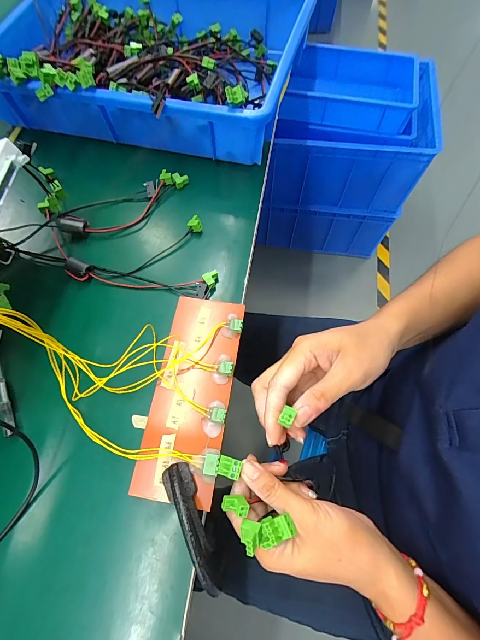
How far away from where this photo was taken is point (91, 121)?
1.374 ft

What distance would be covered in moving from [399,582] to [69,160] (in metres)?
0.579

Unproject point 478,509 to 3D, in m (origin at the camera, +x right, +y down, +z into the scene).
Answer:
(0.155, 0.124, 0.204)

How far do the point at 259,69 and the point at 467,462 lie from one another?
536 mm

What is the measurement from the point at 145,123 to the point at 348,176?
2.385 feet

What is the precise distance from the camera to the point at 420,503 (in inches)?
10.28

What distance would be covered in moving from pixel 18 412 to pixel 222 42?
576 mm

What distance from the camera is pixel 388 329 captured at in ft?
0.942

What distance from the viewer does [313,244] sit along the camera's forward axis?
1228mm

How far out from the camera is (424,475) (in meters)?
0.259

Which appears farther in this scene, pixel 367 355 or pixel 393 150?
pixel 393 150

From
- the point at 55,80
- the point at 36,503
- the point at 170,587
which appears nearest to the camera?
the point at 170,587

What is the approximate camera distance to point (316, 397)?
9.94 inches

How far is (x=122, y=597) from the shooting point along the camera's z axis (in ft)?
0.753

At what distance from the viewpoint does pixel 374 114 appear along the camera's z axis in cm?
83.2

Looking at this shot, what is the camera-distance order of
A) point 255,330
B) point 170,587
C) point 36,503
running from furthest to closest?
point 255,330, point 36,503, point 170,587

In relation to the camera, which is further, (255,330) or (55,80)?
(255,330)

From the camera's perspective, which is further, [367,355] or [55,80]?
[55,80]

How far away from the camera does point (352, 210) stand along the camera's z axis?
3.469ft

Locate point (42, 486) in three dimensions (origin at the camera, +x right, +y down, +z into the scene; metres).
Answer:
(-0.182, 0.154, 0.265)

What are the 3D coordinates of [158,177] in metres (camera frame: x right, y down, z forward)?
(-0.107, -0.184, 0.412)

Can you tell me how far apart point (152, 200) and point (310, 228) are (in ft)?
2.800

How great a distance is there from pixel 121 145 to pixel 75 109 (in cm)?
6.4
